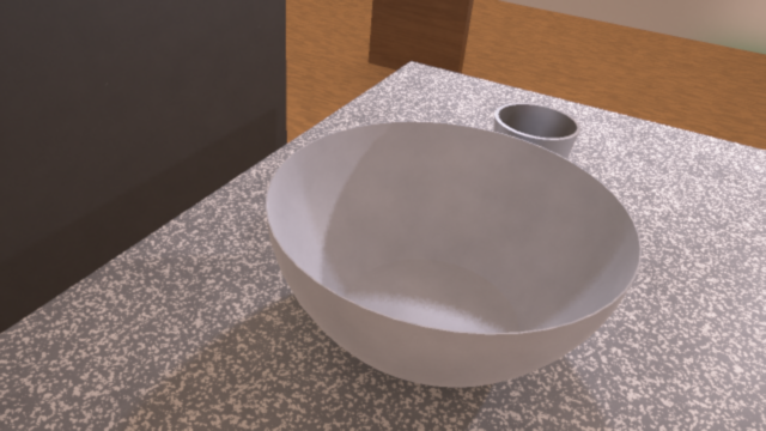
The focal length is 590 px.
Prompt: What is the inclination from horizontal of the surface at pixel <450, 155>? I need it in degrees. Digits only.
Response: 75

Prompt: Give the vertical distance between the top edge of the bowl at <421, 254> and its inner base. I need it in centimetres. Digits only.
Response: 10.6

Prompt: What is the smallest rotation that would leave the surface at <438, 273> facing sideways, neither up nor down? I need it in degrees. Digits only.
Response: 90

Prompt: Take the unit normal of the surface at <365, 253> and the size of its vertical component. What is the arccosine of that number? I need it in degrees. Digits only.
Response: 46

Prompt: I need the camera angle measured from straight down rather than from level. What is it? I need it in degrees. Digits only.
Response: 56

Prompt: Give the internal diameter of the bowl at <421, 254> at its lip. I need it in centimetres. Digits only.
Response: 24.9

